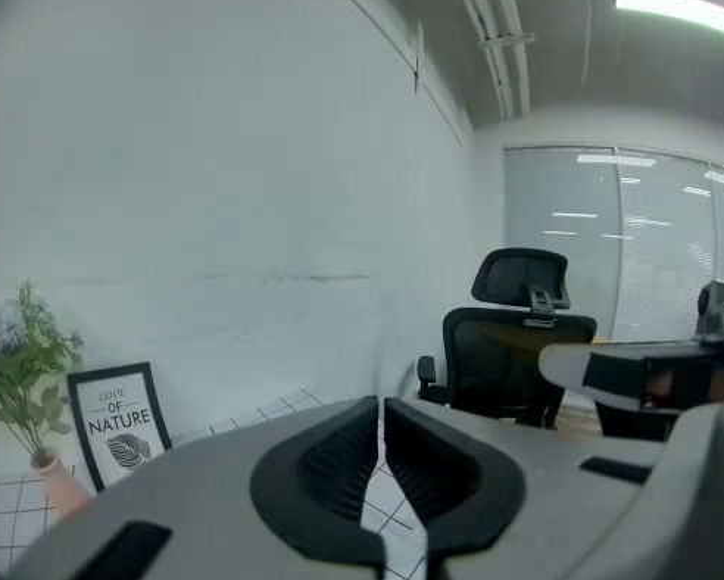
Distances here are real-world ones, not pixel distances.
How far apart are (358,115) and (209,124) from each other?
0.509 m

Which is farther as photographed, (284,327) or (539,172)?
(539,172)

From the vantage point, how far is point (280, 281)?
530 millimetres

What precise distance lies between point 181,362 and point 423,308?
1086mm

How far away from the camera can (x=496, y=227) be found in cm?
195.9

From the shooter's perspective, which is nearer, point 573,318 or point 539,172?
point 573,318

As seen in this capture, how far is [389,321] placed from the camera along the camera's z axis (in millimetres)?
932

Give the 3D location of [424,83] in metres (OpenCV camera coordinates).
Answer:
(0.351, -1.245, 1.009)

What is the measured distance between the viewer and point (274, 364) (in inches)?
20.95

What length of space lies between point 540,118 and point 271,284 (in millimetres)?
2953

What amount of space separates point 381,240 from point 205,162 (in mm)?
616

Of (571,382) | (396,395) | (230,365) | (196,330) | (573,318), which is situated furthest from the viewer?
(396,395)

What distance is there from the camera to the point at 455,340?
2.199ft

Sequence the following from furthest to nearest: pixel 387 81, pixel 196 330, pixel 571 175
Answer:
pixel 571 175 → pixel 387 81 → pixel 196 330

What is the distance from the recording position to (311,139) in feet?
1.758

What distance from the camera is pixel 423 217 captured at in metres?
1.099

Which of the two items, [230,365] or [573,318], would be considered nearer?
[230,365]

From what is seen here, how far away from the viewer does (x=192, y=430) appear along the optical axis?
37.0 centimetres

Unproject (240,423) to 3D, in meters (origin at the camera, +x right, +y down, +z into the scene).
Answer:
(-0.279, 0.301, 0.433)

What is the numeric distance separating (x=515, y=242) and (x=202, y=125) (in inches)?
94.89

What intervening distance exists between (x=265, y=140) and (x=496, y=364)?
0.922 metres

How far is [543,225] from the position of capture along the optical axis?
170.6 centimetres

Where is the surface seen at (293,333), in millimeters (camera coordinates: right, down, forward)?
(-181, 114, 572)
